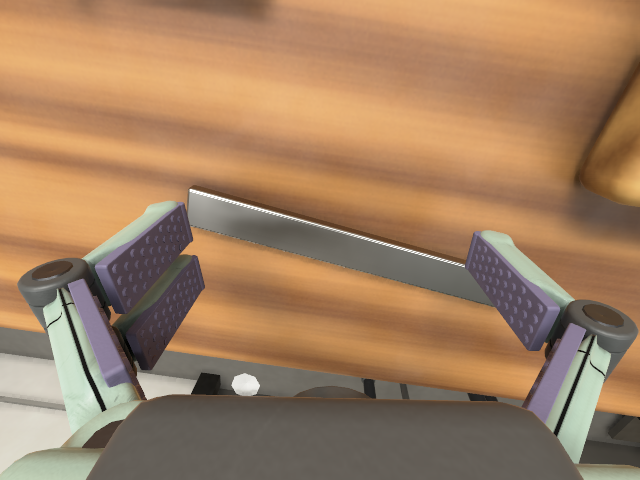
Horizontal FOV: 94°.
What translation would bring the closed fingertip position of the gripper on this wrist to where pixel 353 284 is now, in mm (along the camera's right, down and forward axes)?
(17, 25, 62)

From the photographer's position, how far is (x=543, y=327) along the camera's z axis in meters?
0.088

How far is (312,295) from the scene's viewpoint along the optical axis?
0.658ft

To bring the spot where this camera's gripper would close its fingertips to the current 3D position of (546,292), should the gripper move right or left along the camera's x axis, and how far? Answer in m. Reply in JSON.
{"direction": "right", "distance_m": 0.065}

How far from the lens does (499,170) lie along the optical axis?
155 mm

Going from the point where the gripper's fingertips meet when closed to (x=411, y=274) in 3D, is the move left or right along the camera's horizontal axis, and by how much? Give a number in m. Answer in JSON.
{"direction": "right", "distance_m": 0.050}

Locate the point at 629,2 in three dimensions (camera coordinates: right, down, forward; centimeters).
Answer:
(12.5, -9.6, 12.1)

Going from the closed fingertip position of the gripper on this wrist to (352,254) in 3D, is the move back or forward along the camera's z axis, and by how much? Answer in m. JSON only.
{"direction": "forward", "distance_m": 0.042}

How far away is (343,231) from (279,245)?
38 mm

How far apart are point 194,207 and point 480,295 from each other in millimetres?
177

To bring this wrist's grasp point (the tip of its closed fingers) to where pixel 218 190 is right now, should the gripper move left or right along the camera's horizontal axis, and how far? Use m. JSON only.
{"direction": "left", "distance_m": 0.062}

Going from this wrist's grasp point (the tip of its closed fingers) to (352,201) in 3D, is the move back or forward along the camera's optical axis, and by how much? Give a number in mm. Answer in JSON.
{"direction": "forward", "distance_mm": 35}

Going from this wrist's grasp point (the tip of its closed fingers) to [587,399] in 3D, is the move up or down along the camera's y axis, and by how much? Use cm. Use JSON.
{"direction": "down", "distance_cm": 3.1}

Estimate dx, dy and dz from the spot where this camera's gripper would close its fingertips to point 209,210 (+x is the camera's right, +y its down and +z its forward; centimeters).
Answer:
(-6.6, -2.0, 3.4)

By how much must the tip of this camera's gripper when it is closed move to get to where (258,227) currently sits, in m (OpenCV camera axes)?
(-0.040, -0.011, 0.037)

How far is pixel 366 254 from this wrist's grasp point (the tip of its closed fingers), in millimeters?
47

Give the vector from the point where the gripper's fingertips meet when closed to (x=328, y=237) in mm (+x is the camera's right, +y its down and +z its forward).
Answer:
(0, -5, 38)

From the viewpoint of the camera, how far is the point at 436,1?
12.5 cm

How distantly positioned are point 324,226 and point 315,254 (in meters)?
0.019

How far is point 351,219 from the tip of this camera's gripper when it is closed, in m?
0.045
